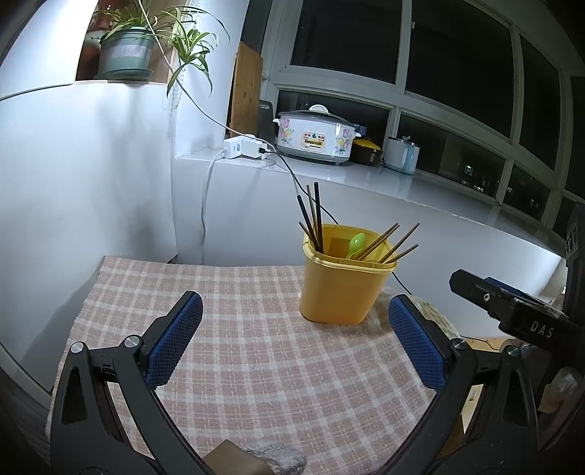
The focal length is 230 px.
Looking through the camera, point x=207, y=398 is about 207 mm away.
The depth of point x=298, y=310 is 381 mm.
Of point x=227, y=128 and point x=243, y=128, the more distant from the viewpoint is point x=243, y=128.
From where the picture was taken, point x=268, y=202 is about 542 mm away.
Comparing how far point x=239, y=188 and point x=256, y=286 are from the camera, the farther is point x=239, y=188.
